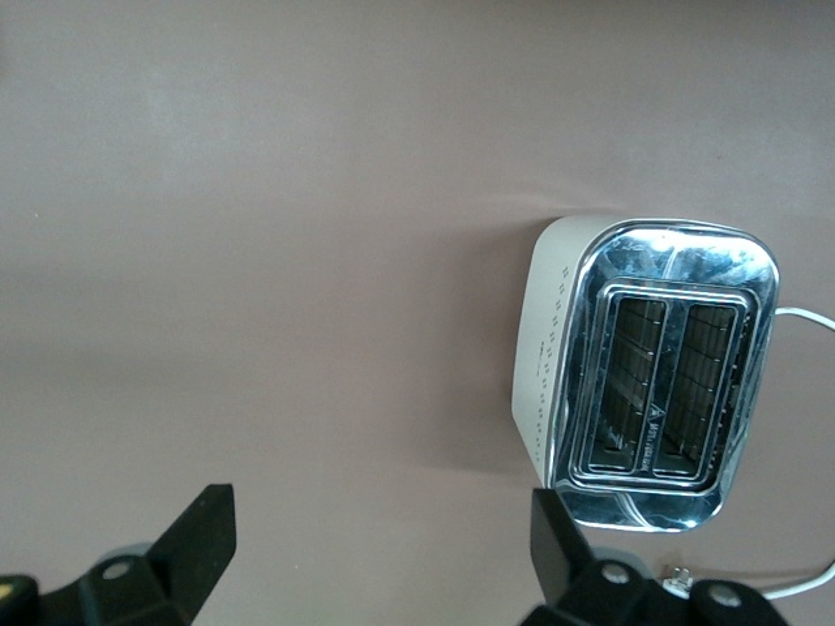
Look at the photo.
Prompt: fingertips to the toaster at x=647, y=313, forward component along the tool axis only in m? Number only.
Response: 0.224

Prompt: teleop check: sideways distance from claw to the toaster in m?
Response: right by 0.186

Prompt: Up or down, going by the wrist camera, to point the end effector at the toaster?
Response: up

